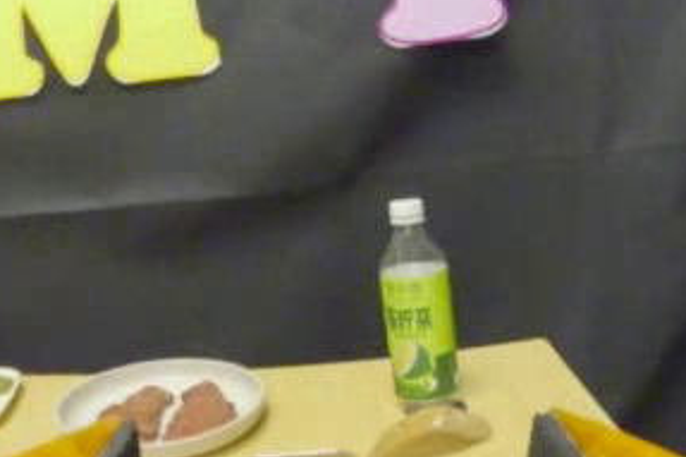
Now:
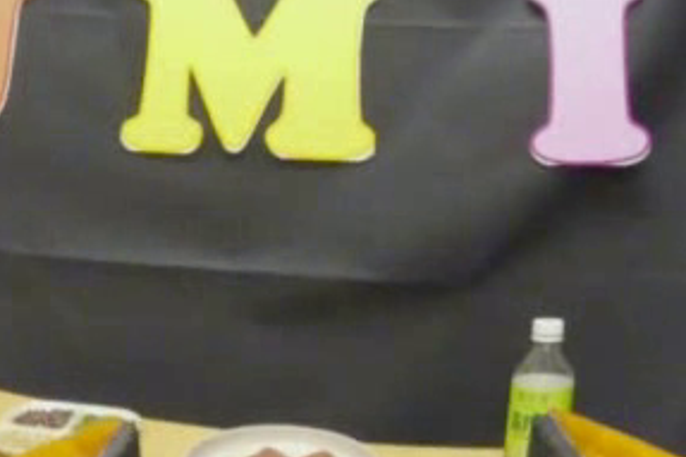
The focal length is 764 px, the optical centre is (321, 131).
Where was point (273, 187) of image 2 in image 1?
[123, 115]
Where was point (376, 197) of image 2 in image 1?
[228, 108]
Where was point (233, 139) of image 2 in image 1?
[74, 72]
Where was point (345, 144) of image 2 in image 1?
[188, 59]
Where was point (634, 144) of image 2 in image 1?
[489, 14]
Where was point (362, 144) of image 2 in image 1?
[205, 56]
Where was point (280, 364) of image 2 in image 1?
[156, 299]
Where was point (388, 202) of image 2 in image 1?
[241, 111]
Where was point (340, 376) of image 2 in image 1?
[220, 303]
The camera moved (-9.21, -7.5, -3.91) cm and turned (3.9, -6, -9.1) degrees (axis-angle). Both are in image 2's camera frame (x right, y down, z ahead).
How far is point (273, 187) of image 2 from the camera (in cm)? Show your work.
Match in image 1: (123, 115)
Lens distortion: too large to triangulate
Estimated depth ≈ 104.3 cm
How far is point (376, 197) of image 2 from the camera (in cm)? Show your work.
Match in image 1: (228, 108)
Lens distortion: too large to triangulate
Estimated depth ≈ 103.8 cm
